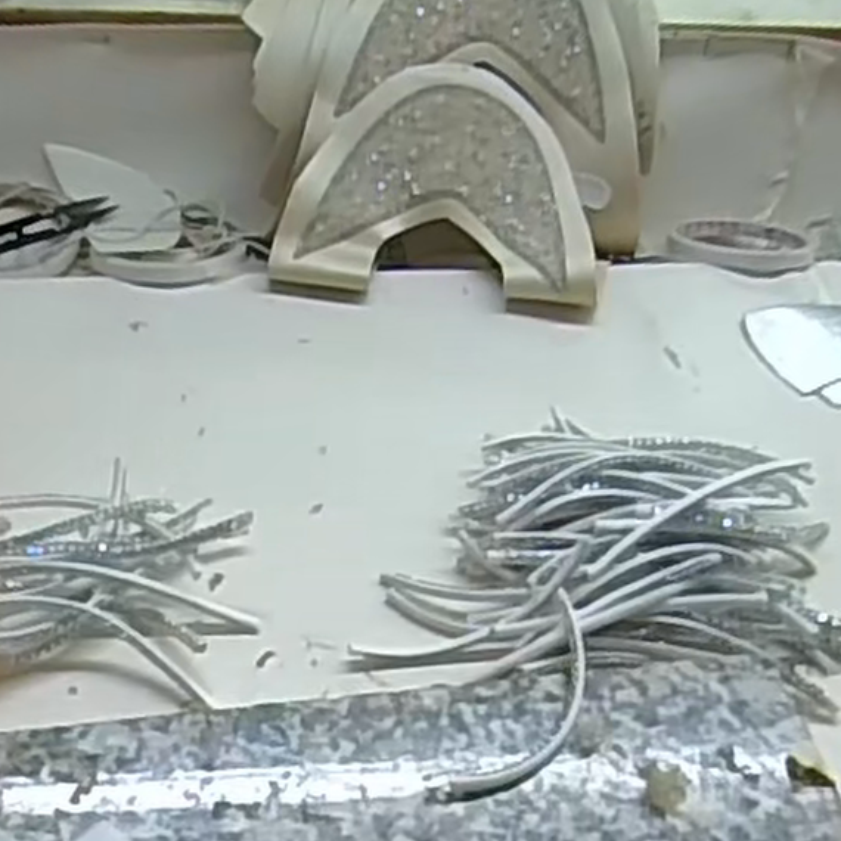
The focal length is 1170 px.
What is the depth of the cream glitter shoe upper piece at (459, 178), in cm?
68.0
